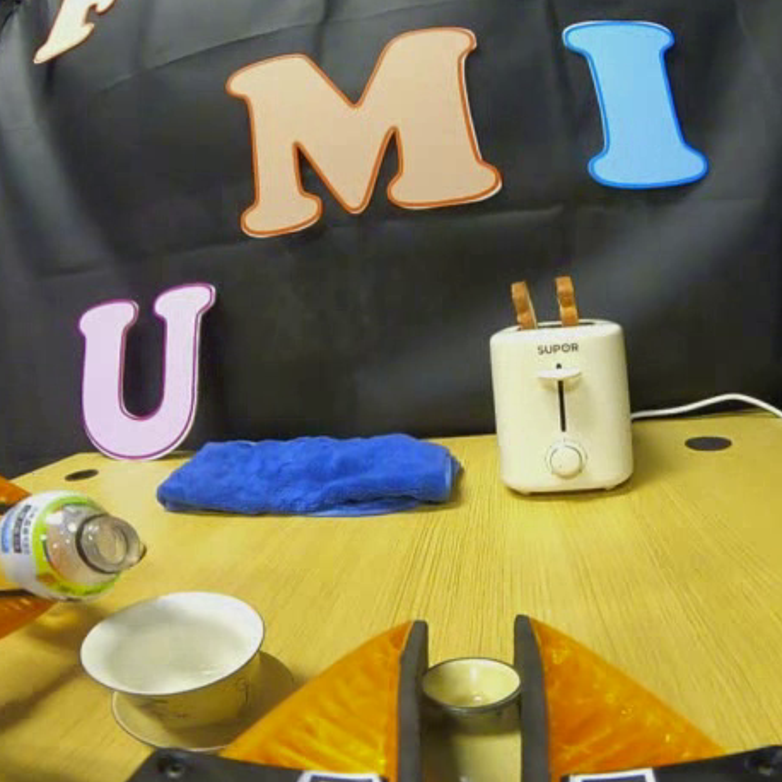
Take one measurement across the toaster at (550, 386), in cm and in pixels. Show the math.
Physical size ≈ 12.9 cm
Edge pixels: (492, 392), (626, 380)
Size in pixels = √((626 - 492)² + (392 - 380)²) = 135 px
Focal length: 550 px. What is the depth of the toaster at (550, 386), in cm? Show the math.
Distance from the camera = focal length × physical size / size in pixels = 550 × 12.9 / 135 = 52.6 cm
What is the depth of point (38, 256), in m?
0.80
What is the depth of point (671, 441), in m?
0.67
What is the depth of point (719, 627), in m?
0.25
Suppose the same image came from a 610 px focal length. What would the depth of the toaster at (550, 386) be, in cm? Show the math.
Distance from the camera = focal length × physical size / size in pixels = 610 × 12.9 / 135 = 58.3 cm
